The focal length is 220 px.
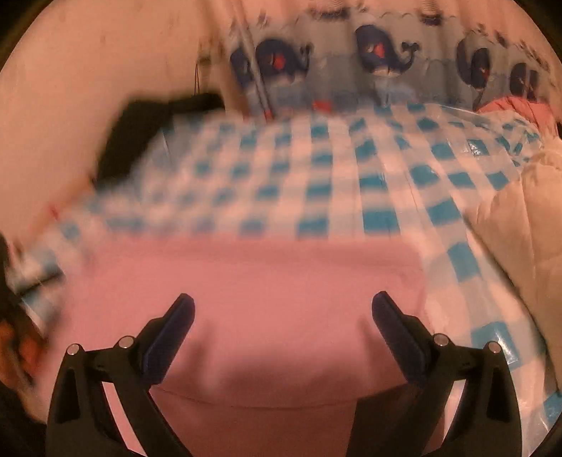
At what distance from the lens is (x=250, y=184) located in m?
0.514

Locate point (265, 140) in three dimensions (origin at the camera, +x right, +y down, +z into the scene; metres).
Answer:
(-0.046, -0.257, 0.608)

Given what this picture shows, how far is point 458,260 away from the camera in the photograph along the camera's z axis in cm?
20.0

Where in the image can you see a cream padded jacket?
[514,227]

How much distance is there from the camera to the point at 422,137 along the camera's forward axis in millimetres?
446

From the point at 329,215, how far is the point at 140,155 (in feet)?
2.348

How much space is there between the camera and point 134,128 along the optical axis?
64.5 cm

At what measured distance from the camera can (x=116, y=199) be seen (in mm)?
528

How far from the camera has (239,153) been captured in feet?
1.963

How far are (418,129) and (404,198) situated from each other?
0.298m

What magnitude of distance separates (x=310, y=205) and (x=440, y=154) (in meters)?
0.344

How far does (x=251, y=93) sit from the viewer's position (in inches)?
30.52

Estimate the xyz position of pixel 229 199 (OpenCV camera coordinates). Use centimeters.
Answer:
(-11.8, -6.6, 48.9)

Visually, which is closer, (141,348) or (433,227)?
(141,348)

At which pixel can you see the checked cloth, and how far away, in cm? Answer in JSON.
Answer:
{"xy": [318, 167], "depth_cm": 49.0}

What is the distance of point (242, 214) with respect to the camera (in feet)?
1.430

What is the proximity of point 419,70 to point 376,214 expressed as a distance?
738 millimetres

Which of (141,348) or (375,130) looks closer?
(141,348)

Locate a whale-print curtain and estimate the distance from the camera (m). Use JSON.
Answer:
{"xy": [371, 56], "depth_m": 0.561}

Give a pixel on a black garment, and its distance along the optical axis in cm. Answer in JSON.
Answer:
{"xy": [140, 128], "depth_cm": 65.4}

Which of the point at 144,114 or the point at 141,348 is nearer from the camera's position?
the point at 141,348
